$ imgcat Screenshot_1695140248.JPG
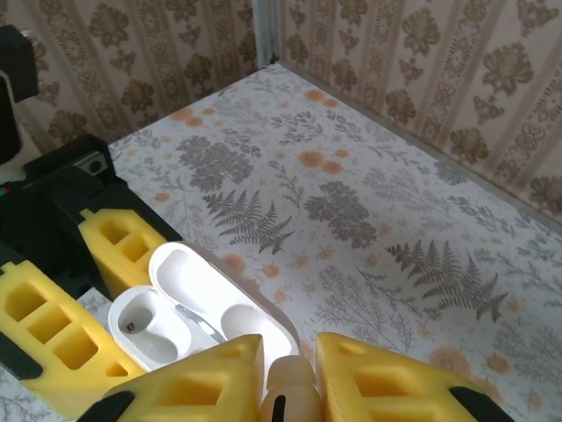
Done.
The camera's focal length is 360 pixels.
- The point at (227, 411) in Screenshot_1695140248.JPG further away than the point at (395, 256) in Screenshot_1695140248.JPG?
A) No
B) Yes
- A)
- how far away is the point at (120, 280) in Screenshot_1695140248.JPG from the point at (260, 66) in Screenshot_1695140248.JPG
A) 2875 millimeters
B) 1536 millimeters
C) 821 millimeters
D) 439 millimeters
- C)
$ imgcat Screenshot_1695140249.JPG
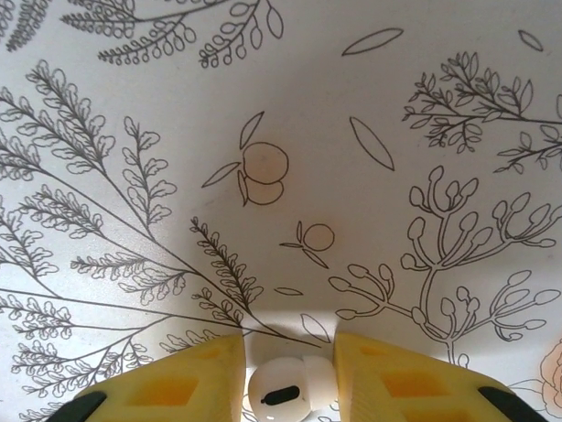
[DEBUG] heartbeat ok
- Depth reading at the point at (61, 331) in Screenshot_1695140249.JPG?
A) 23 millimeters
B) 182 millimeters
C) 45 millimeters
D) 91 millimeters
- D)
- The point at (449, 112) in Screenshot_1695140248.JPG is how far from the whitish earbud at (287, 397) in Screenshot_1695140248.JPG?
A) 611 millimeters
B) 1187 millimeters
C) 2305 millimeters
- A)
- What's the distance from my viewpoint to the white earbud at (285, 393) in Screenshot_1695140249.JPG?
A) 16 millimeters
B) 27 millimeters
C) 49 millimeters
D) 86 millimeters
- D)
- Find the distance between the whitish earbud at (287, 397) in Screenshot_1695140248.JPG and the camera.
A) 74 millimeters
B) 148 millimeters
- A)
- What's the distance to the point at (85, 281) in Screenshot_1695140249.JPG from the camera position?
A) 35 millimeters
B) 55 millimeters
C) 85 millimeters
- C)
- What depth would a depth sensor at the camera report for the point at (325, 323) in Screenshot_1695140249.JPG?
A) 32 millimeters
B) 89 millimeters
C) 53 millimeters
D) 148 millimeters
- B)
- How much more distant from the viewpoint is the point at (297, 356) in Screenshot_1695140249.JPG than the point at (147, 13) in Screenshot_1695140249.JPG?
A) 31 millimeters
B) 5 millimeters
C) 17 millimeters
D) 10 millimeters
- A)
